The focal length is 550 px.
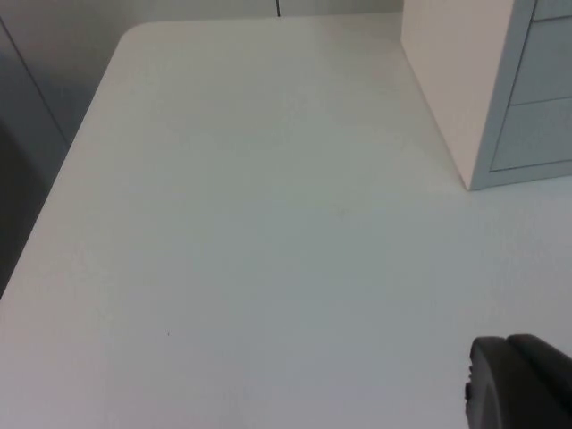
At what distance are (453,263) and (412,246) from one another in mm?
37

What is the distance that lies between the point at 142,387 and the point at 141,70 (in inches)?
16.93

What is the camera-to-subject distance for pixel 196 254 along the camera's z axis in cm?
49.1

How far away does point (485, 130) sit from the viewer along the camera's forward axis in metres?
0.46

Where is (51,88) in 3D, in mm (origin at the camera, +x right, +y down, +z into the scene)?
(-362, -207, 841)

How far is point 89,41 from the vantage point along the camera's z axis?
78.3cm

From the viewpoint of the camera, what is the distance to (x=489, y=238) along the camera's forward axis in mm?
479

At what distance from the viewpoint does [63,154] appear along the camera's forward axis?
3.099 ft

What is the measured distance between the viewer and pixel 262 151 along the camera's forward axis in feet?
1.89

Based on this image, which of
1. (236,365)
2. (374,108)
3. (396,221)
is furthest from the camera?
(374,108)

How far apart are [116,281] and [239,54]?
35.6cm

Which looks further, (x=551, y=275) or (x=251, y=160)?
(x=251, y=160)

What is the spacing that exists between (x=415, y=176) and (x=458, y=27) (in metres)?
0.14

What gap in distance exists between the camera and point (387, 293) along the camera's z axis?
45.0cm

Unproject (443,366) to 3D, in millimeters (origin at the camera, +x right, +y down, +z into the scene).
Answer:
(113, 105, 405)

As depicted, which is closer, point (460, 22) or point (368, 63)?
point (460, 22)

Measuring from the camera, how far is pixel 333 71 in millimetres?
661

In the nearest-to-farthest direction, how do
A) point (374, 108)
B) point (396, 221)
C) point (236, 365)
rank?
point (236, 365) < point (396, 221) < point (374, 108)

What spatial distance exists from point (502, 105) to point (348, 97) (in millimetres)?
217

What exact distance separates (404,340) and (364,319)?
0.03 m

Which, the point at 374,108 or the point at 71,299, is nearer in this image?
the point at 71,299

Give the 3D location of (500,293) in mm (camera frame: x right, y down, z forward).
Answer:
(168, 55, 442)

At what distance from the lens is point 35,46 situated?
2.584ft
